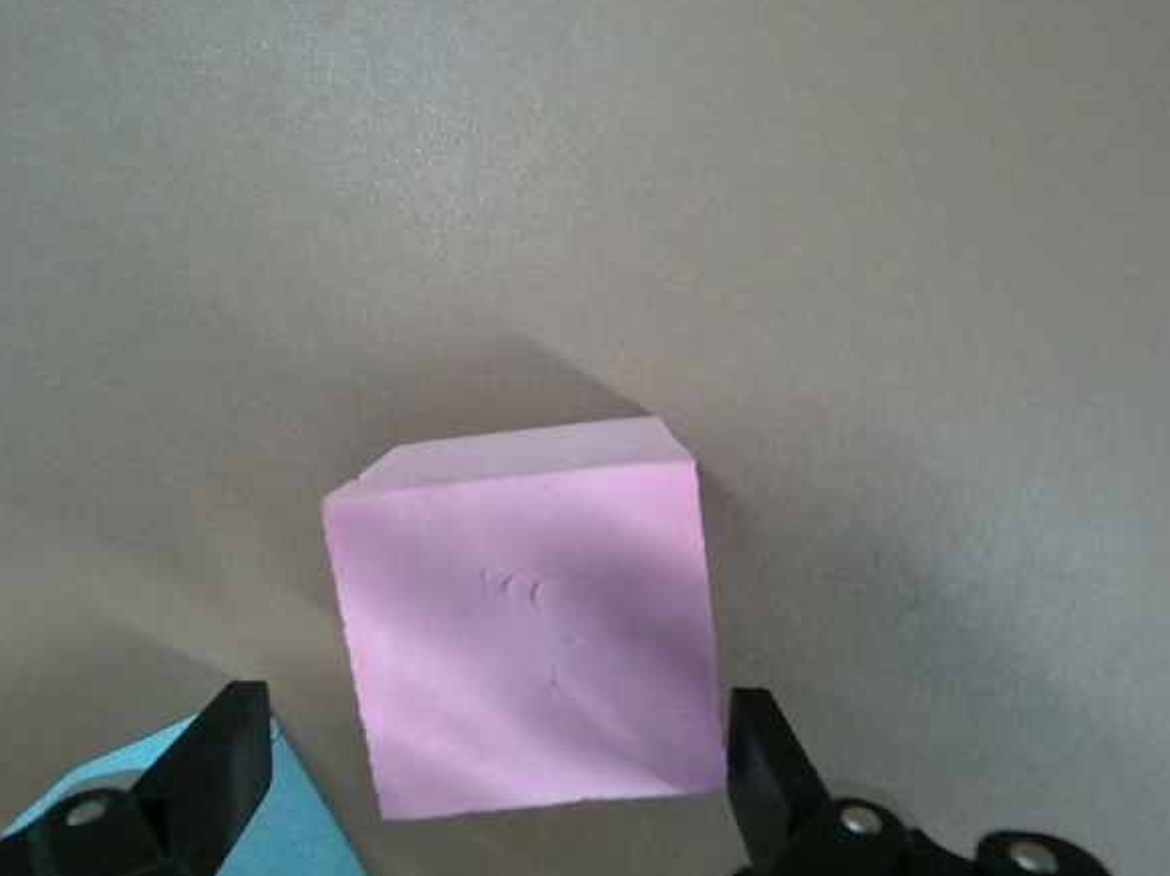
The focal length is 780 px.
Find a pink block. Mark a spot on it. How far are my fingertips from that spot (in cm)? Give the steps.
Where the fingertips would meet: pixel (501, 726), depth: about 16.4 cm
Pink block: pixel (524, 578), depth: about 13.3 cm
Forward = object depth - fingertip depth = 13.3 - 16.4 = -3.1 cm
Right of the fingertips: about 0.6 cm
Down from the fingertips: about -3.7 cm
Distance = sqrt(forward^2 + right^2 + down^2) = sqrt((-3.1)^2 + 0.6^2 + (-3.7)^2) = 4.9 cm
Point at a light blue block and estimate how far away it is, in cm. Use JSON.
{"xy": [290, 856], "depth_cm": 18.8}
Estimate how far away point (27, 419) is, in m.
0.192
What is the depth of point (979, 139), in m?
0.172
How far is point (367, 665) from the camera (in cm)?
13.7
